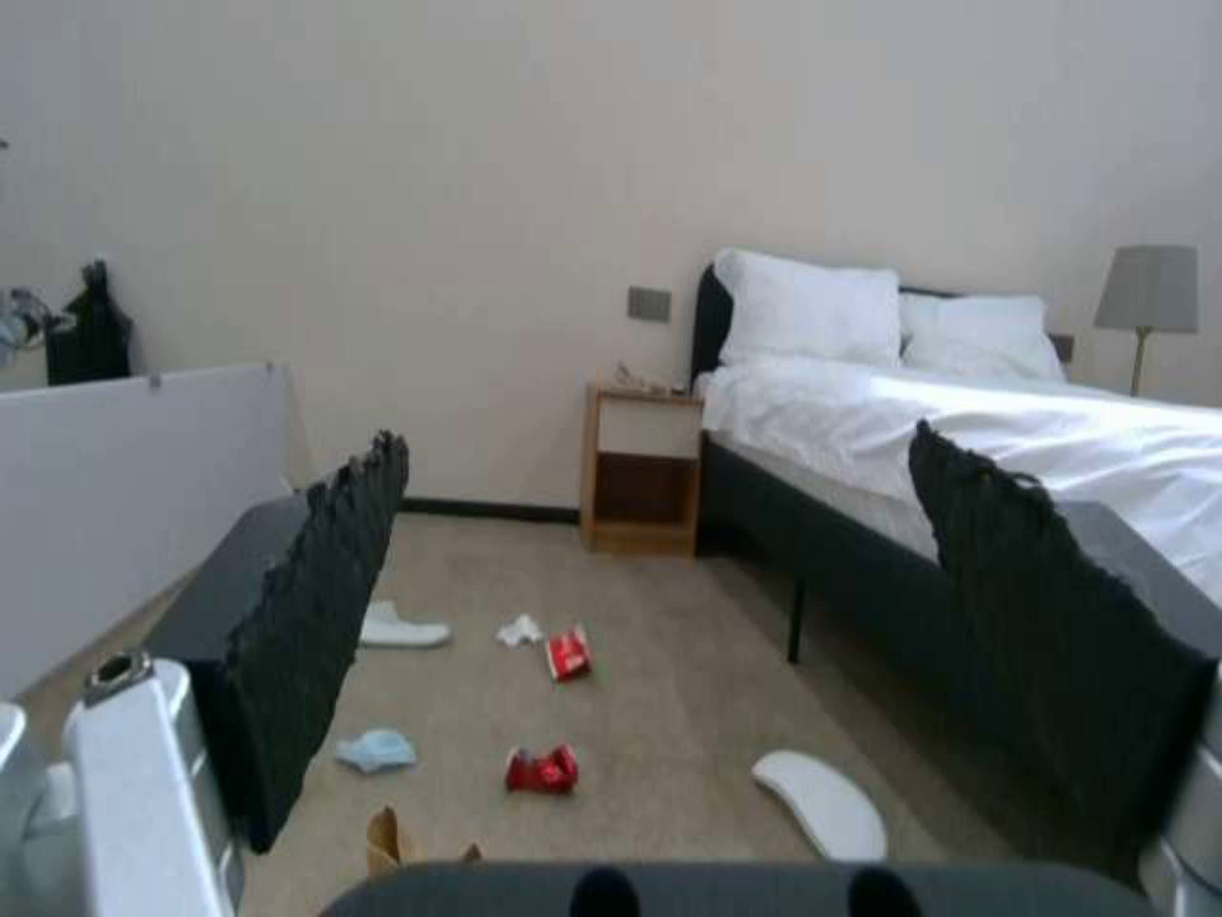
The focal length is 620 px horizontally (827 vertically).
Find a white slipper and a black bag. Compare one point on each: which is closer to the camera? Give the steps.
White slipper: at (838, 817), depth ≈ 98.0 cm
Black bag: at (91, 335), depth ≈ 213.5 cm
Comparison: 98.0 < 213.5
Closer to the camera: white slipper
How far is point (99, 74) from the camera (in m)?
2.099
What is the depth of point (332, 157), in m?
2.241
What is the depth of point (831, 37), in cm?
243.7
